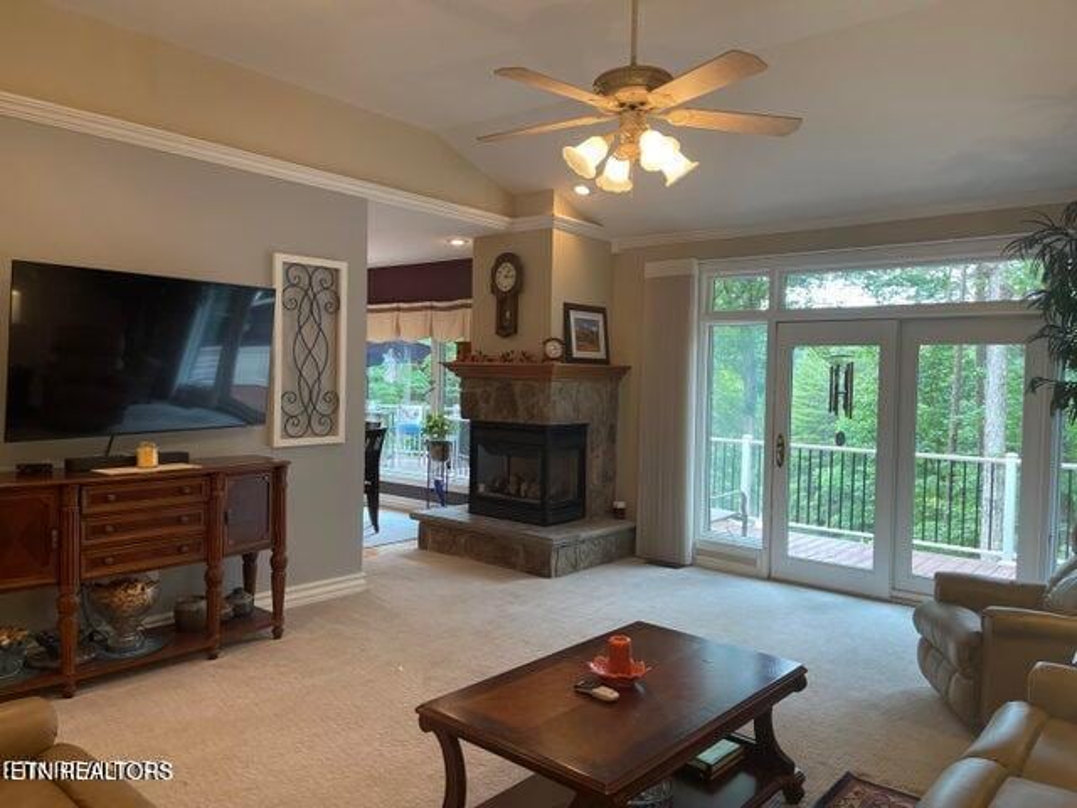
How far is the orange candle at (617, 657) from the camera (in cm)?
246.2
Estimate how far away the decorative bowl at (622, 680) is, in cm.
243.8
